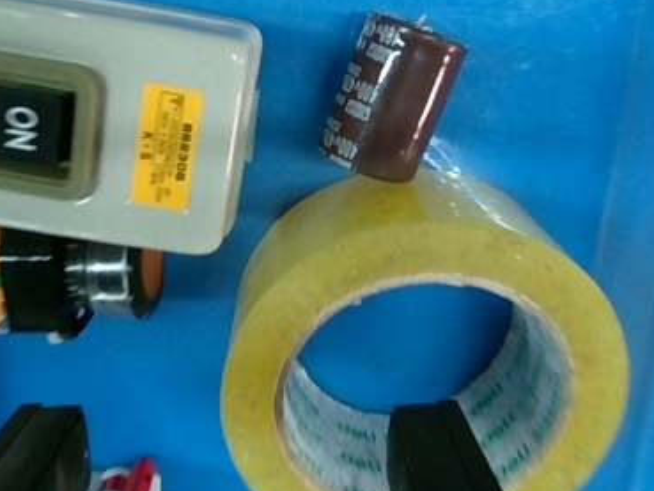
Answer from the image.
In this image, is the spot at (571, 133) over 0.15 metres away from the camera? yes
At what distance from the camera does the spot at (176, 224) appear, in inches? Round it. 7 inches
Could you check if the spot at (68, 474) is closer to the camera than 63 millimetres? no
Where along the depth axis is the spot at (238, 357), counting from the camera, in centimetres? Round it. 19 centimetres
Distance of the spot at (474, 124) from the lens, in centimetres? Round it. 21 centimetres
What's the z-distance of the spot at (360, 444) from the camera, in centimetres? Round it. 24 centimetres
